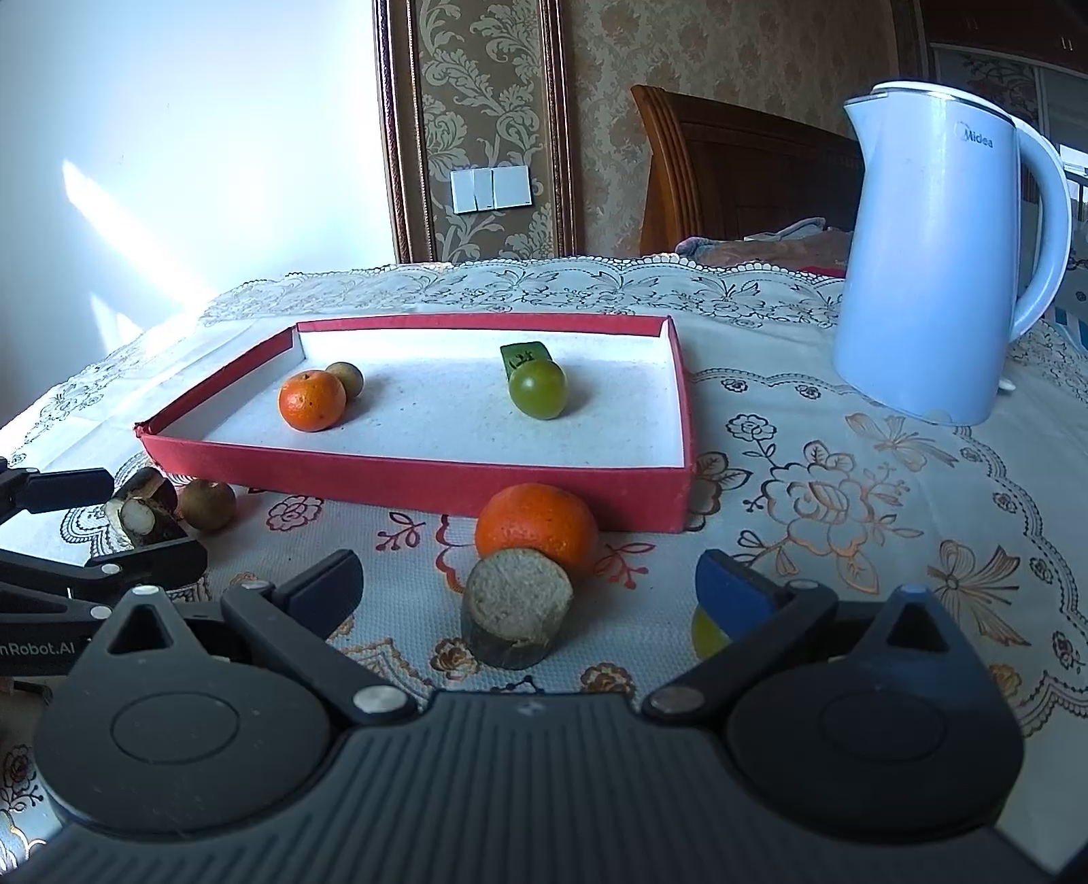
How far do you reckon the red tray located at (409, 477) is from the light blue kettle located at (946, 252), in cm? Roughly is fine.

About 34 centimetres, straight-line.

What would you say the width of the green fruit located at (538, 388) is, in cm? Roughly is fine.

I'd put it at 3 centimetres.

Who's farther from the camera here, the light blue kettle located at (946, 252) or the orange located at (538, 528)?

Probably the light blue kettle.

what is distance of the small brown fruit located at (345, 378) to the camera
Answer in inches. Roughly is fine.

Close to 12 inches.

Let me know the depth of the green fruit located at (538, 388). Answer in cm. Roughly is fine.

Its depth is about 27 centimetres.

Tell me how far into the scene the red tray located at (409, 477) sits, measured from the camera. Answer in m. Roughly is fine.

Roughly 0.21 metres from the viewpoint.

